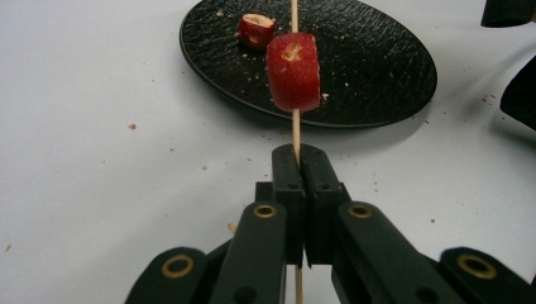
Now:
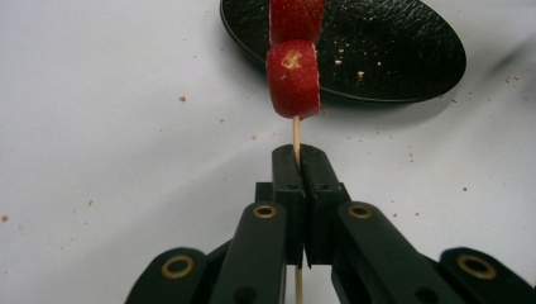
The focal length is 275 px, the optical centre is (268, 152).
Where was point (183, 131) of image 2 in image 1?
[129, 162]
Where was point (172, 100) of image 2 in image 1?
[121, 128]
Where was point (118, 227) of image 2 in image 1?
[36, 276]
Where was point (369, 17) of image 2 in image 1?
[341, 35]
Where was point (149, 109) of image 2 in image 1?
[95, 139]
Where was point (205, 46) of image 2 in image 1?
[165, 69]
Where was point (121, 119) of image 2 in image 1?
[63, 150]
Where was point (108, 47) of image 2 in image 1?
[61, 72]
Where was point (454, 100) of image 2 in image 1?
[427, 121]
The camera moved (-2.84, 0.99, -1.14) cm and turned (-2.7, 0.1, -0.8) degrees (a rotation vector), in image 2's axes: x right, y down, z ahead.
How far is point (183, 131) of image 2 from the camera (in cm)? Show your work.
In image 1: (129, 162)
Lens distortion: small
With the camera's turn undone = (129, 162) rotated by (2.7, -0.1, 0.8) degrees = (128, 147)
Shift in x = 128 - 183 = -55 px
Pixels from centre = 128 - 268 = -140 px
Depth = (focal length * move right - pixels from centre * move ahead) / shift = (275 * (-2.84) - (-140) * (-1.14)) / (-55) = (-781 - 159.6) / (-55) = -940.6 / (-55) = 17.1 cm
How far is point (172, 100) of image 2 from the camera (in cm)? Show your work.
In image 1: (121, 128)
Lens distortion: small
With the camera's turn undone = (121, 128) rotated by (2.7, -0.1, 0.8) degrees = (120, 113)
Shift in x = 120 - 172 = -52 px
Pixels from centre = 120 - 268 = -148 px
Depth = (focal length * move right - pixels from centre * move ahead) / shift = (275 * (-2.84) - (-148) * (-1.14)) / (-52) = (-781 - 168.72) / (-52) = -949.72 / (-52) = 18.3 cm
